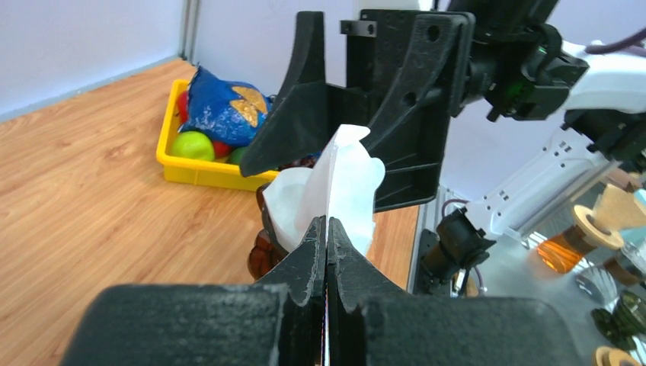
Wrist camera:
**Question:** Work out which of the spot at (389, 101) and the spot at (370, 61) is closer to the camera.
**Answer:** the spot at (389, 101)

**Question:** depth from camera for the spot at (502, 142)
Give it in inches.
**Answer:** 30.7 inches

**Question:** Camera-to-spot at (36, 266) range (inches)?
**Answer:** 15.3 inches

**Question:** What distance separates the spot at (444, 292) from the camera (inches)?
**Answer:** 23.9 inches

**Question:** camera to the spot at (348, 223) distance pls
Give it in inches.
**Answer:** 6.0 inches

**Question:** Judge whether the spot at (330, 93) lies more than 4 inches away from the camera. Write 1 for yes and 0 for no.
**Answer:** 1

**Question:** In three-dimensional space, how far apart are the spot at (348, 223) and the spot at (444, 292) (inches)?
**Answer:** 20.9 inches

